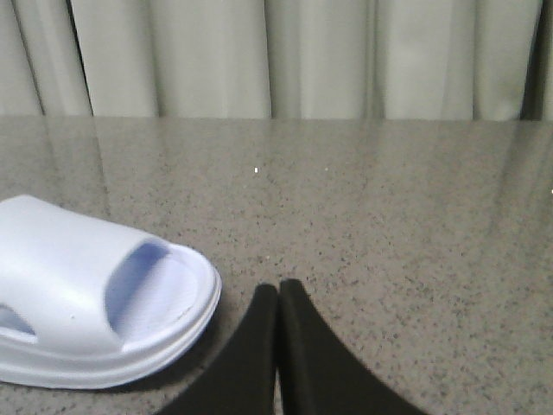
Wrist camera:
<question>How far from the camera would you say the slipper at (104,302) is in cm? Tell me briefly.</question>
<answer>Estimated at 19.6 cm.</answer>
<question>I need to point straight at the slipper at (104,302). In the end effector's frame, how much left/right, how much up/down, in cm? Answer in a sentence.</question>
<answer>It's 8.0 cm to the left and 4.2 cm down.</answer>
